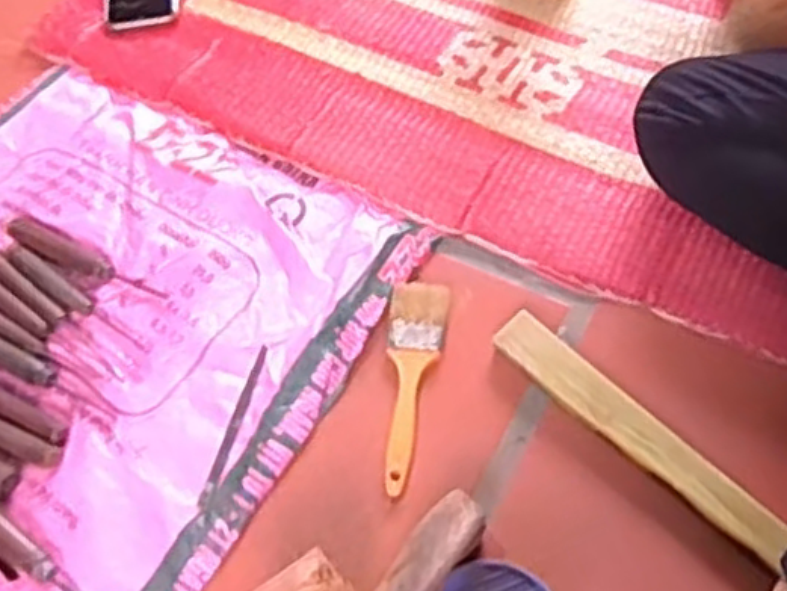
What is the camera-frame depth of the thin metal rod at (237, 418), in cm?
76.6
